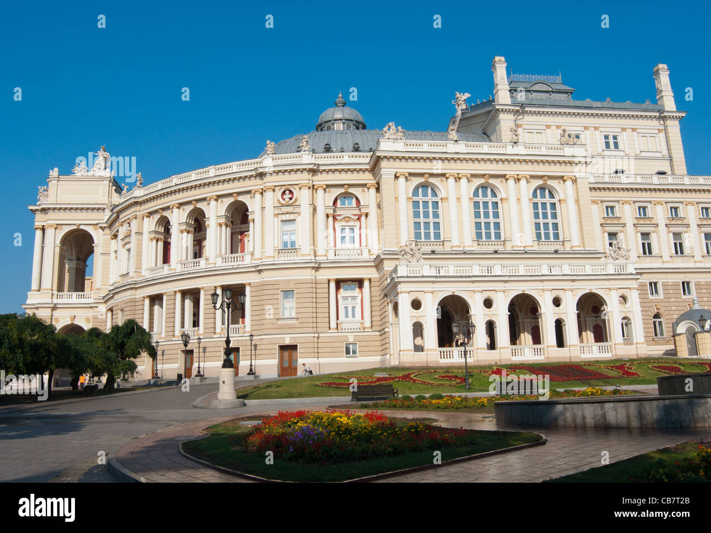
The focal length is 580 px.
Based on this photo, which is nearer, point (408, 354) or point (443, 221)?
point (408, 354)

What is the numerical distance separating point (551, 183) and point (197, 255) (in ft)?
125

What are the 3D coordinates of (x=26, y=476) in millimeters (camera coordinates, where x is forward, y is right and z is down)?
(11952, -6831, 4356)

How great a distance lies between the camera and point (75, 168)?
74.2 meters

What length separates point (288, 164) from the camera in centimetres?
5589

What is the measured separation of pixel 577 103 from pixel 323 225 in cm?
3417

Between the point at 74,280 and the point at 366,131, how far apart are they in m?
42.8

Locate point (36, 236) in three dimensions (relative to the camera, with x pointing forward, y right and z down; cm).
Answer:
(7097, -3939, -366)

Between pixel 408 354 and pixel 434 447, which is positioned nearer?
pixel 434 447

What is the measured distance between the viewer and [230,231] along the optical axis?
60093 millimetres

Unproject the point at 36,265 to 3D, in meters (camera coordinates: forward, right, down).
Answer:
(70.34, -38.97, -0.14)

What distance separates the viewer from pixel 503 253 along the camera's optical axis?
171 feet

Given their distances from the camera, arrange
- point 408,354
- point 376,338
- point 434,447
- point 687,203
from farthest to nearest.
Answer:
point 687,203 → point 376,338 → point 408,354 → point 434,447

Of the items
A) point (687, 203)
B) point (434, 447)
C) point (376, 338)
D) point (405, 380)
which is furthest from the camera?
point (687, 203)

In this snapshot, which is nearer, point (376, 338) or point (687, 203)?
point (376, 338)

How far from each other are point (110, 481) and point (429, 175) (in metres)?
46.2

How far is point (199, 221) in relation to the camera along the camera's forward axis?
64.2 metres

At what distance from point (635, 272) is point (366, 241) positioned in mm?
23832

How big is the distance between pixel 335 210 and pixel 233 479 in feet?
154

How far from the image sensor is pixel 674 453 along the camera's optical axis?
1117 centimetres

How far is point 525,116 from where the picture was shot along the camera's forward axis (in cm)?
6486

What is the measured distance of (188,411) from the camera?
27.7 metres

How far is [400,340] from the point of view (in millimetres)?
43384
